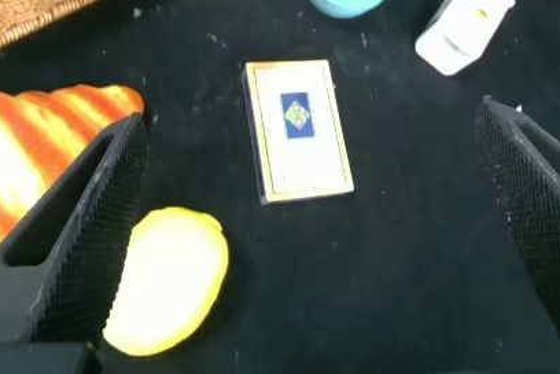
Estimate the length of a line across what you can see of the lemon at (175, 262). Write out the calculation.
Real size ≈ 7.2 cm
Endpoints: (150, 354), (190, 211)
Size in pixels = √((190 - 150)² + (354 - 211)²) = 148 px
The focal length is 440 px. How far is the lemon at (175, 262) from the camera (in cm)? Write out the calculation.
Depth = focal length × real size / size in pixels = 440 × 7.2 / 148 = 21.4 cm
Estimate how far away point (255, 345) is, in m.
0.27
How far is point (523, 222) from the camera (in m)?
0.10
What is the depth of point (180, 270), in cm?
22.2
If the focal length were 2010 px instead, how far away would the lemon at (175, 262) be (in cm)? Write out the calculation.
Depth = focal length × real size / size in pixels = 2010 × 7.2 / 148 = 97.8 cm
